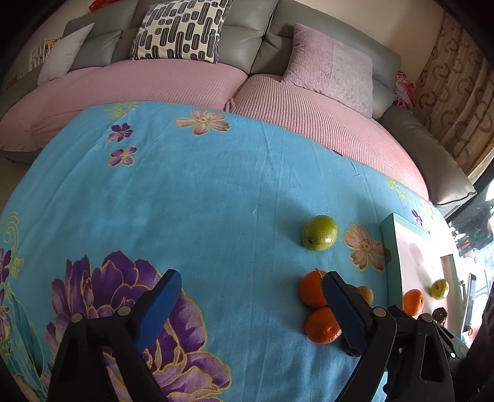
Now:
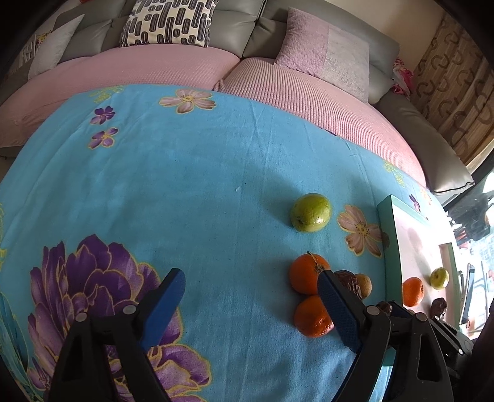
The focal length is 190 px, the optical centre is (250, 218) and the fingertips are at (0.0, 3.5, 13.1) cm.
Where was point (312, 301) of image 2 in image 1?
[321, 312]
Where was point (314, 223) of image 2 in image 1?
[323, 243]
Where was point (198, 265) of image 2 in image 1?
[220, 281]
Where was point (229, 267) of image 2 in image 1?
[248, 283]
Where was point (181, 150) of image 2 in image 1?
[199, 172]
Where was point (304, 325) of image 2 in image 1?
[314, 333]
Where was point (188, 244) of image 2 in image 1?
[211, 262]
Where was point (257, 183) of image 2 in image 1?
[271, 205]
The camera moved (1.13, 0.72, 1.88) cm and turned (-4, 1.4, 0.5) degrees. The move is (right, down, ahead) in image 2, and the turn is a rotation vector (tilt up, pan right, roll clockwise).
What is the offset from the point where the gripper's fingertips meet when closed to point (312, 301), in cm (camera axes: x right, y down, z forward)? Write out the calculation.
Same point in image 1: (321, 312)
Lens distortion: too large to triangulate
Depth: about 13.0 cm
Right of the camera: about 4.7 cm
Down from the camera: about 6.3 cm
Offset = (right, down, depth) - fingertips = (4.7, 6.3, 13.0) - (0.0, 3.5, 13.1) = (4.7, 2.8, -0.1) cm
Between the fingers? no
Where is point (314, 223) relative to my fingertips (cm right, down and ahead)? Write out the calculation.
Same point in image 1: (323, 243)
Lens distortion: small
Corrected for the turn = (323, 243) rotated by (4, -1.4, -0.5) degrees = (317, 229)
Shift in y = 229 - 223 = 6 px, too small to triangulate
Depth: about 16.5 cm
Right of the camera: about 5.8 cm
Down from the camera: about 0.5 cm
Offset = (right, down, depth) - fingertips = (5.8, 0.5, 16.5) - (0.0, 3.5, 13.1) = (5.8, -3.0, 3.4) cm
Between the fingers? no
